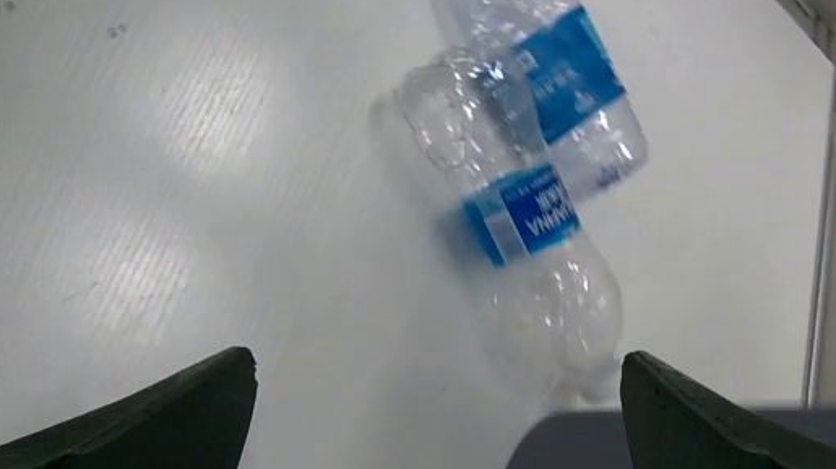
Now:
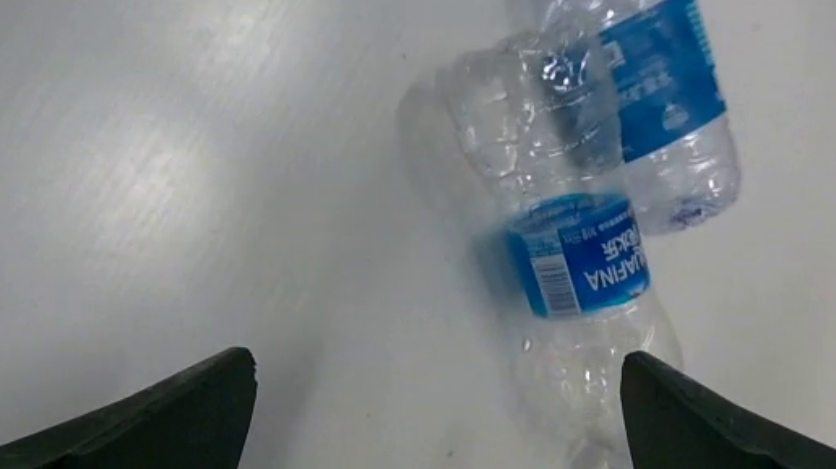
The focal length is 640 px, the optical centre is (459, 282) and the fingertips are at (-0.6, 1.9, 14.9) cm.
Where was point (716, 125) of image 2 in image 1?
[619, 105]
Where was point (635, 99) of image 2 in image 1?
[551, 92]
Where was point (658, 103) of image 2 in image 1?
[569, 93]
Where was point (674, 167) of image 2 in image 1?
[592, 142]
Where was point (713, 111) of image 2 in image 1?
[614, 94]
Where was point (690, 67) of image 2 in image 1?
[590, 63]
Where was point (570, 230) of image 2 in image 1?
[509, 191]
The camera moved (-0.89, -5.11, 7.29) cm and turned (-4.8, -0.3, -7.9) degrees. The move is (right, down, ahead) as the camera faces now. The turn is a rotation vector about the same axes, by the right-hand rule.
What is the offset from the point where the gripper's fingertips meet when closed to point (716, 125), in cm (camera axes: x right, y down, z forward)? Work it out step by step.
Match in image 1: (619, 105)
Lens distortion: small
Corrected for the turn = (619, 105) rotated by (4.8, 0.3, 7.9) degrees = (654, 71)
Parallax in x = 654 - 716 = -62 px
Pixels from centre = 654 - 459 = 195 px
Depth = (focal length · move right - pixels from centre · move ahead) / parallax = (640 · (-0.89) - 195 · 7.29) / (-62) = (-569.6 - 1421.55) / (-62) = -1991.15 / (-62) = 32.1 cm
Right of the camera = (x - centre x) · depth / focal length = (716 - 459) · 32.1 / 640 = 12.9 cm
Down from the camera = (y - centre y) · depth / focal length = (125 - 282) · 32.1 / 640 = -7.9 cm
Offset = (right, down, depth) - fingertips = (12.9, -7.9, 32.1) - (-0.6, 1.9, 14.9) = (13.5, -9.8, 17.2) cm
Between the fingers? no
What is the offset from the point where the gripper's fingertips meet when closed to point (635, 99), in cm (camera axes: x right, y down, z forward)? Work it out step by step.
Match in image 1: (551, 92)
Lens distortion: small
Corrected for the turn = (551, 92) rotated by (4.8, 0.3, 7.9) degrees = (587, 47)
Parallax in y = 47 - 99 = -52 px
Pixels from centre = 47 - 282 = -235 px
Depth = (focal length · move down - pixels from centre · move ahead) / parallax = (640 · (-5.11) - (-235) · 7.29) / (-52) = (-3270.4 - (-1713.15)) / (-52) = -1557.25 / (-52) = 29.9 cm
Right of the camera = (x - centre x) · depth / focal length = (635 - 459) · 29.9 / 640 = 8.2 cm
Down from the camera = (y - centre y) · depth / focal length = (99 - 282) · 29.9 / 640 = -8.5 cm
Offset = (right, down, depth) - fingertips = (8.2, -8.5, 29.9) - (-0.6, 1.9, 14.9) = (8.8, -10.4, 15.0) cm
Between the fingers? no
